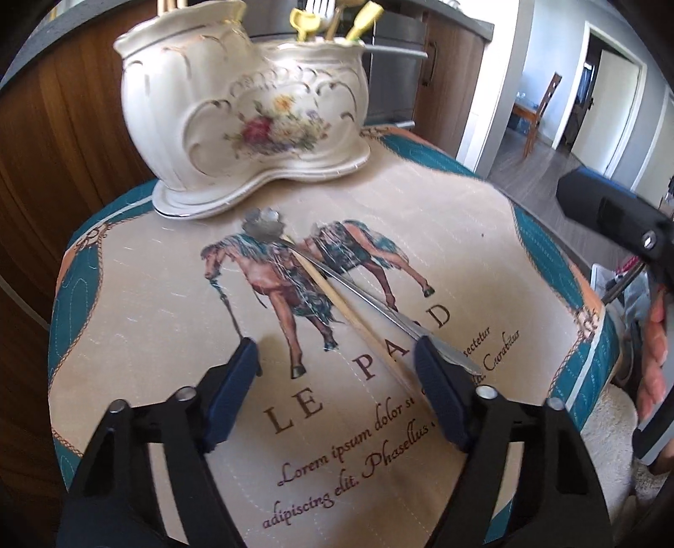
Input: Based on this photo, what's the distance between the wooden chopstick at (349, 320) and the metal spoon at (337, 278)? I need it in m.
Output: Approximately 0.027m.
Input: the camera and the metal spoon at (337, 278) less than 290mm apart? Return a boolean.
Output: true
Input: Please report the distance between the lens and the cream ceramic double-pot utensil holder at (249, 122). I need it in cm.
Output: 12.8cm.
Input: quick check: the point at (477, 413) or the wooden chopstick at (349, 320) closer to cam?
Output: It looks like the point at (477, 413) is nearer.
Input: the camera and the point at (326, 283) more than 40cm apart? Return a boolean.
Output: false
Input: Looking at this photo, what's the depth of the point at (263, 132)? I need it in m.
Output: Around 0.140m.
